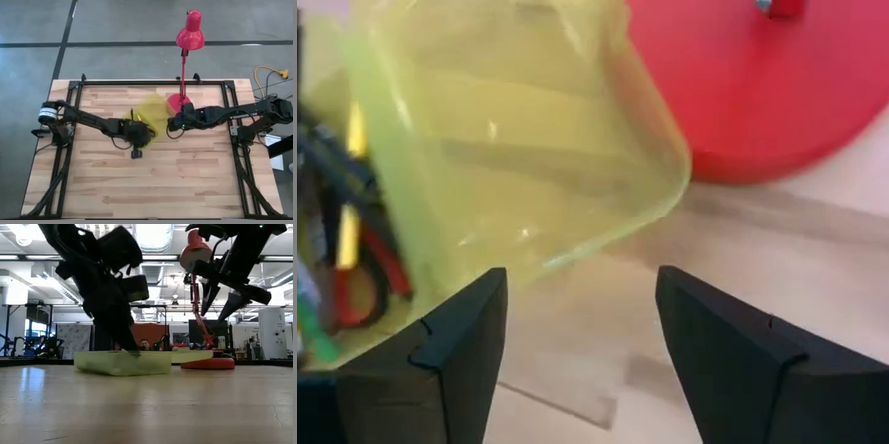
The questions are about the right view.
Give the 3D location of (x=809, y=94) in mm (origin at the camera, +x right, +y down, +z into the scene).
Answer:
(99, -59, 195)

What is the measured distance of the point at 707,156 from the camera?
202 millimetres

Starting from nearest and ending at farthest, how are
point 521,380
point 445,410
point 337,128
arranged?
point 445,410, point 521,380, point 337,128

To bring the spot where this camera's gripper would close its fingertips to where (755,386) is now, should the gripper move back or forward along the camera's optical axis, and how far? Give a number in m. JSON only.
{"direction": "back", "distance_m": 0.043}

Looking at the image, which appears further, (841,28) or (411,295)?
(411,295)

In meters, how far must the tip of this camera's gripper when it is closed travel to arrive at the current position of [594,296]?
0.12

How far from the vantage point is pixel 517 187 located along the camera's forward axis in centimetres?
24.2

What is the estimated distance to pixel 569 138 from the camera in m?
0.24

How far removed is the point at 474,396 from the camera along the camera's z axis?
0.07 meters

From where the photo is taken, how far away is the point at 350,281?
24.3cm

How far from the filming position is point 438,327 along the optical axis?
0.07 m

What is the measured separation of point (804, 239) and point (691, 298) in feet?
0.50

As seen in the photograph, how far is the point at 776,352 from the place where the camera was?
0.211ft

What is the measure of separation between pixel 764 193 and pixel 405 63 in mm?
245

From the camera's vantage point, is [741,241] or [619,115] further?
[619,115]

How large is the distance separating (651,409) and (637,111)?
159 millimetres

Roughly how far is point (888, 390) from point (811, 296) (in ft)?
0.59

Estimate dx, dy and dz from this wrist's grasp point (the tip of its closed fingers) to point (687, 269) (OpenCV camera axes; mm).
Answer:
(50, 6, 109)

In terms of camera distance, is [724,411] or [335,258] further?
[335,258]

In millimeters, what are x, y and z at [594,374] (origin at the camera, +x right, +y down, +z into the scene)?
(0, 83, 218)

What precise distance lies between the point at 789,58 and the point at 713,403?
17.7 cm

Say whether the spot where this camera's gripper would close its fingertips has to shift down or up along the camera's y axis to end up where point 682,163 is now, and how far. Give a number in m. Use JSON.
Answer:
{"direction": "up", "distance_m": 0.049}

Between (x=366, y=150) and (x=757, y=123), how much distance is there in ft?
0.75

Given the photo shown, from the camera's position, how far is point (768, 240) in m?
0.21

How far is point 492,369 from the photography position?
88 millimetres

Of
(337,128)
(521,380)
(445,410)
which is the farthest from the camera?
(337,128)

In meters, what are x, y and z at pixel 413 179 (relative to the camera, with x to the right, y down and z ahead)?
(-0.113, -0.027, 0.243)
